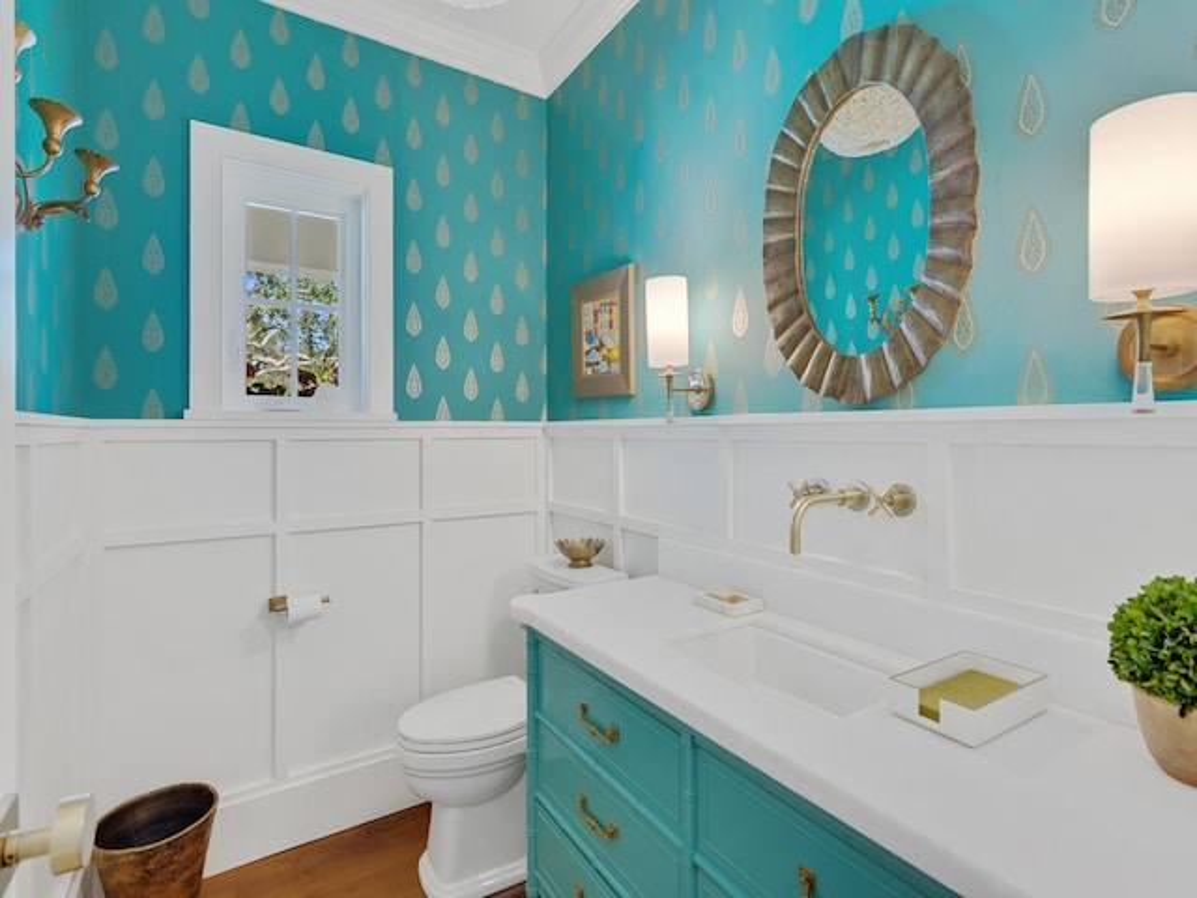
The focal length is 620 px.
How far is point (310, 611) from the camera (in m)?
2.035
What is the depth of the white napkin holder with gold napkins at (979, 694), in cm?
95.4
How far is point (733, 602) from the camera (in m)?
1.521
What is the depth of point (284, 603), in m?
2.023
